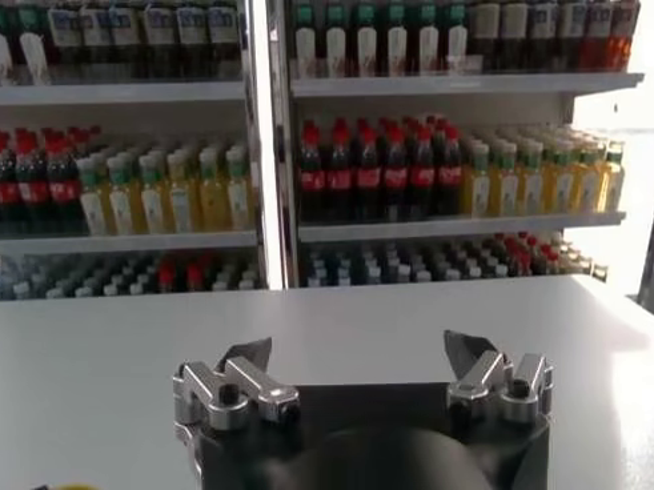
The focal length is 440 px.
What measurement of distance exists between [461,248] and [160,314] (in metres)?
1.035

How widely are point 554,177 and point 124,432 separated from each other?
3.705 feet

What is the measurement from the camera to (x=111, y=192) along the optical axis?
3.726ft

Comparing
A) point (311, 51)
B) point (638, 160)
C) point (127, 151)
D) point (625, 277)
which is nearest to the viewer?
point (311, 51)

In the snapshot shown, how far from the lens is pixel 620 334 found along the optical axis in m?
0.478

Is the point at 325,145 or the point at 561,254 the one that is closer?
the point at 325,145

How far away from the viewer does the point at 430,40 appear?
3.502ft

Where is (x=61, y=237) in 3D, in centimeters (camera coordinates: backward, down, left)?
(-114.3, -1.8, 66.8)

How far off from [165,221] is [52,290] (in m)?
0.373

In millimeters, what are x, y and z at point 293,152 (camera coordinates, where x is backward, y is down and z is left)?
(-1107, -230, 81)

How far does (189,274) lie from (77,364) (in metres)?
0.744

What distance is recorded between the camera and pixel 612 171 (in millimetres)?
1131

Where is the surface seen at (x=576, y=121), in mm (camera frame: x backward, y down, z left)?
(-1415, -407, -823)

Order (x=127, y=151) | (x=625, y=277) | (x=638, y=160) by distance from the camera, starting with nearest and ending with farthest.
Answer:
(x=127, y=151)
(x=638, y=160)
(x=625, y=277)

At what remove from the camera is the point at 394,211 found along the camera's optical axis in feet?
3.818

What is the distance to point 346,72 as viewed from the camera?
1.100 meters

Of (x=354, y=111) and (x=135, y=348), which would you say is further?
(x=354, y=111)

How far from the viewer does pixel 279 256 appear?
3.482 ft

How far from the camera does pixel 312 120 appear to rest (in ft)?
4.320

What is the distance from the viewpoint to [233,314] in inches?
22.12

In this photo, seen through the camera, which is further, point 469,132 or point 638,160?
point 638,160

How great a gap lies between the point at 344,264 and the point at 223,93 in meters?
0.568

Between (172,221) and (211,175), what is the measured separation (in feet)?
0.529
